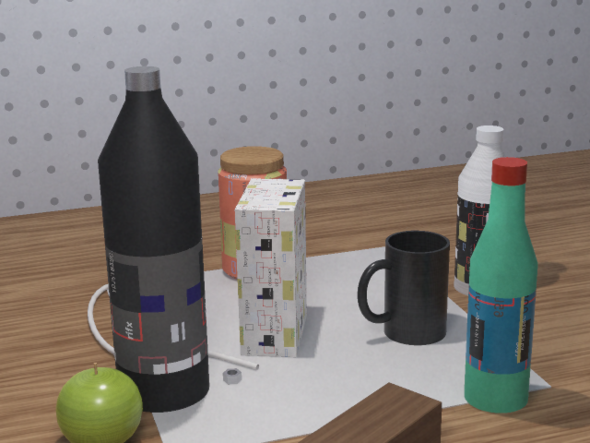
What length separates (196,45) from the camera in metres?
1.460

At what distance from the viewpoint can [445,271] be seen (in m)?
1.028

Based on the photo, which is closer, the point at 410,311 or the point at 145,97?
the point at 145,97

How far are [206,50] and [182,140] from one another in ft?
2.056

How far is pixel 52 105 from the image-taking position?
1.422 meters

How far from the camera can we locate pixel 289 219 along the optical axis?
96.9 centimetres

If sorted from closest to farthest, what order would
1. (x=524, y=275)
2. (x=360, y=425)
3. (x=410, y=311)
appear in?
1. (x=360, y=425)
2. (x=524, y=275)
3. (x=410, y=311)

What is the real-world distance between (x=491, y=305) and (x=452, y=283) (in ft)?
1.042

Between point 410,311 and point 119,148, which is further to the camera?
point 410,311

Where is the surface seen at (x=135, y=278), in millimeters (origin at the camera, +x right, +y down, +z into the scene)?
(-141, 50, 879)

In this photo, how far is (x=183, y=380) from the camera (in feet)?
3.018

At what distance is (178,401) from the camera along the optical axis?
924 mm

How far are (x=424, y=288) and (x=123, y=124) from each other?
358 millimetres

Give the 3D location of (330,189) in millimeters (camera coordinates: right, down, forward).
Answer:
(55, -50, 1547)

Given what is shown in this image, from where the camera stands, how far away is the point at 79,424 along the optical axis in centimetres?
83.3

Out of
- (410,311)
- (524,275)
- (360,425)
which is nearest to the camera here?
(360,425)

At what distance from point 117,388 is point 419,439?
0.259 m

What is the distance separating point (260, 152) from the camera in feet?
3.923

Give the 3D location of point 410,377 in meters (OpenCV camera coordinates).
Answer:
(0.114, 0.153, 0.977)

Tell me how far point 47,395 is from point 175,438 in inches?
6.15

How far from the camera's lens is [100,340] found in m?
1.053

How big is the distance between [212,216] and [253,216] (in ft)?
1.550
